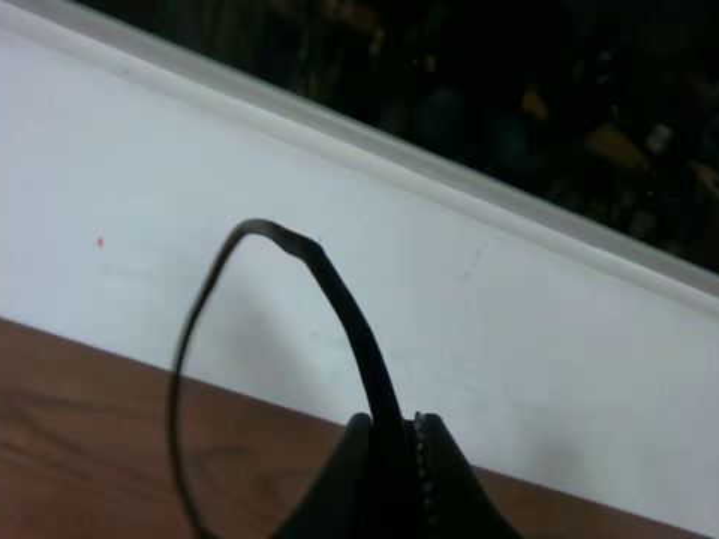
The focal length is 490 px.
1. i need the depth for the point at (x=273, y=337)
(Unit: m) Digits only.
0.575
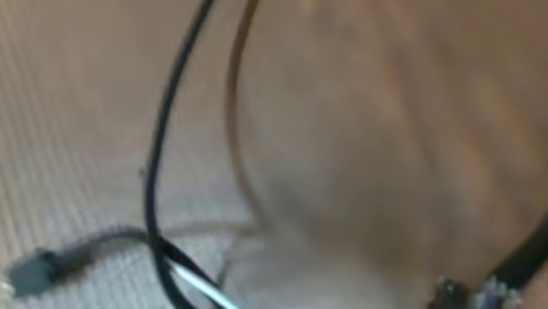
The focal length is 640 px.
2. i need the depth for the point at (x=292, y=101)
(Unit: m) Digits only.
0.251
